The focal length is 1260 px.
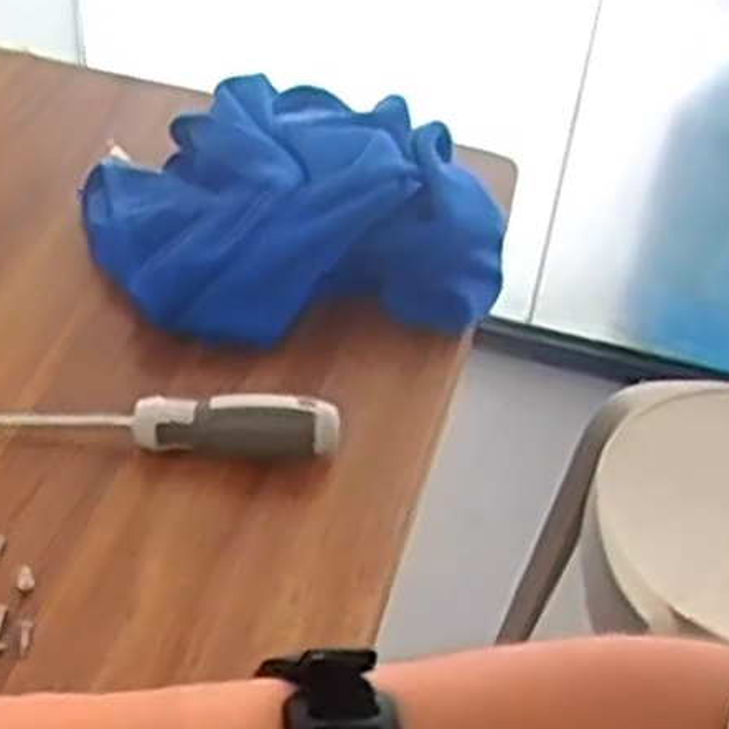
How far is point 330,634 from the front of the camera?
19.61 inches

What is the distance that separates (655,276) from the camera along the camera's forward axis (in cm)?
160.5

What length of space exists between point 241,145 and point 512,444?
1.049 metres

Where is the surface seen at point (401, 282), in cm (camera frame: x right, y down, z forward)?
(1.8, -3.9, 60.4)

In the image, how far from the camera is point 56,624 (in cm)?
48.5

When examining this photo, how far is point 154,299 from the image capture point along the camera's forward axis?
596mm

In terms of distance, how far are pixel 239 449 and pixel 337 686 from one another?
0.647 ft

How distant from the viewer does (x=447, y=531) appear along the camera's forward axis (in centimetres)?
160.7

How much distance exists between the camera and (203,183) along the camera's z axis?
0.650 metres

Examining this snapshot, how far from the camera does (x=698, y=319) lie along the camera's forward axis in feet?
5.421

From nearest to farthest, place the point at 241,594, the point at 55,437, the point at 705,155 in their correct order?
the point at 241,594, the point at 55,437, the point at 705,155

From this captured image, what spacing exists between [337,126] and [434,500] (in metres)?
0.995

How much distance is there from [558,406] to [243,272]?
3.697 feet

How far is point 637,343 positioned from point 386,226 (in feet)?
3.878

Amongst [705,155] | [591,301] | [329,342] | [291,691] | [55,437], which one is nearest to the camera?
[291,691]

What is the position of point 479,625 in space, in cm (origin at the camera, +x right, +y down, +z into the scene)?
(14.5, 33.4, 163.4)

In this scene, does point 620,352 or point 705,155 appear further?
point 620,352

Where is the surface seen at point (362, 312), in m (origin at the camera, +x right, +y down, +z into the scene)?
(-0.001, -0.025, 0.606)

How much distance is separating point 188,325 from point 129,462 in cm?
8.4

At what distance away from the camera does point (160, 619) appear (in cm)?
48.9

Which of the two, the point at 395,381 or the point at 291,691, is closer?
the point at 291,691

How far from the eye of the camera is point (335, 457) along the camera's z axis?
1.805 feet
